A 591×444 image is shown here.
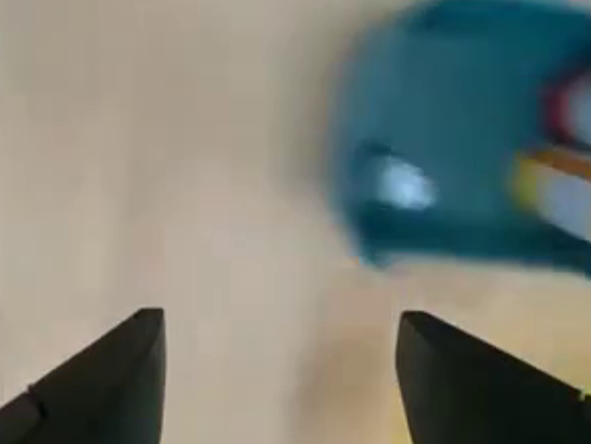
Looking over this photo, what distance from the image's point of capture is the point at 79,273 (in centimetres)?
27.7

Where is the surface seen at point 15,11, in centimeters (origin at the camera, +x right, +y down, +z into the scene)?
(-10.7, -8.1, 24.1)

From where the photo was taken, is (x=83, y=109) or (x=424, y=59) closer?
(x=83, y=109)

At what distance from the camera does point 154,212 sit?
0.278m

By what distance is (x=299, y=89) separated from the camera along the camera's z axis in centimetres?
27.9

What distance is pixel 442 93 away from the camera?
0.294 meters

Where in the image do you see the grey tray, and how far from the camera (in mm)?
(470, 132), 303 mm

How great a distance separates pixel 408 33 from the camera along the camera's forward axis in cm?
28.2

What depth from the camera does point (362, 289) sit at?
0.314m

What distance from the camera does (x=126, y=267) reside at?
0.922ft

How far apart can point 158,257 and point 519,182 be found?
0.166 metres

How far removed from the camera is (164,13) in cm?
25.6

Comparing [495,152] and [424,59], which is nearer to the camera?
[424,59]

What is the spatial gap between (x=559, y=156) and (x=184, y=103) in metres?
0.162

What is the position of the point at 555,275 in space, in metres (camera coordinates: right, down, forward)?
(0.128, 0.027, 0.339)

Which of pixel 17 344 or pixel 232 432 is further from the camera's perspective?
pixel 232 432

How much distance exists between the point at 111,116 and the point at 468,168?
0.161m

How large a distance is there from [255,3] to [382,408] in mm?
205
